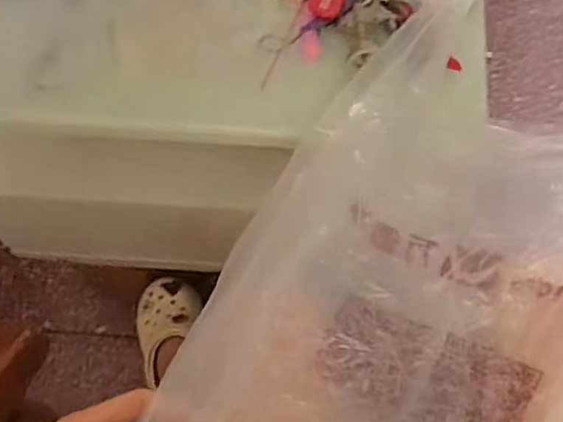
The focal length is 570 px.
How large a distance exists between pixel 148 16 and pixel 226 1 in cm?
8.3

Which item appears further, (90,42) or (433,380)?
(90,42)

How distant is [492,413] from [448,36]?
1.139 feet

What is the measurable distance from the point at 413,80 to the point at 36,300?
81.1cm

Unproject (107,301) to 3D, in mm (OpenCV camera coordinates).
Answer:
(-302, 166, 1037)

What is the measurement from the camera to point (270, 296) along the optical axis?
399mm

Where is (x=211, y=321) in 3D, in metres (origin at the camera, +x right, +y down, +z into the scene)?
(-0.047, 0.078, 0.396)

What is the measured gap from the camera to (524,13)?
136.5 cm

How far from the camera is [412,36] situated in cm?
53.7

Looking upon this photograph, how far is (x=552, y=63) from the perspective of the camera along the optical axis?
1273mm

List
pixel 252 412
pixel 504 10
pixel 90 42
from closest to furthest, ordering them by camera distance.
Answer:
pixel 252 412, pixel 90 42, pixel 504 10

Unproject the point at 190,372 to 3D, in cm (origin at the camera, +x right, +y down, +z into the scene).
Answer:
(-6.0, 10.8, 37.7)

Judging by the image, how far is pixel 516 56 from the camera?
1.29 m

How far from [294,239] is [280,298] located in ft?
0.17

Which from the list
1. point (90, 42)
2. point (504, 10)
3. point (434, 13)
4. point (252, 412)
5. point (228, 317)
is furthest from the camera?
point (504, 10)

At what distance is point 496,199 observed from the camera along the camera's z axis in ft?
1.35

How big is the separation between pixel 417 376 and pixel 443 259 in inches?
3.67

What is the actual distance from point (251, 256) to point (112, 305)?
686 mm

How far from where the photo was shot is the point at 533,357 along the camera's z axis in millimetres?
365

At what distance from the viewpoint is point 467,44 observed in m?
0.58

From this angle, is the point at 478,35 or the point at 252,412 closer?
the point at 252,412

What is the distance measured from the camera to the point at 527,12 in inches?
53.71

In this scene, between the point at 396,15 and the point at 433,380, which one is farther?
the point at 396,15
